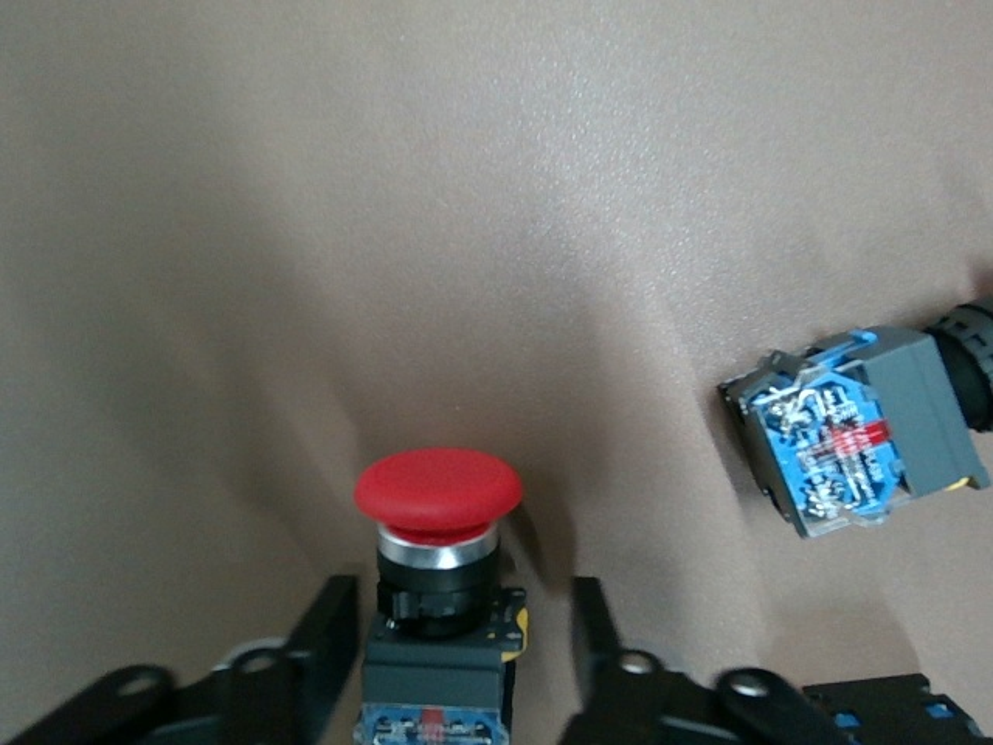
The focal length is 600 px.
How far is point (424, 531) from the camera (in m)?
0.132
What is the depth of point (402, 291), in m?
0.153
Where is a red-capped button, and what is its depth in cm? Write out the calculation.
Location: (436, 495)
Edge pixels: (356, 496), (520, 496)
Size in the image = 520 − 356 = 164 px
Actual size ≈ 3.7 cm
Distance from the camera = focal length × actual size ÷ size in the image = 600 × 3.7 ÷ 164 = 13.5 cm
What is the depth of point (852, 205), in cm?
14.4
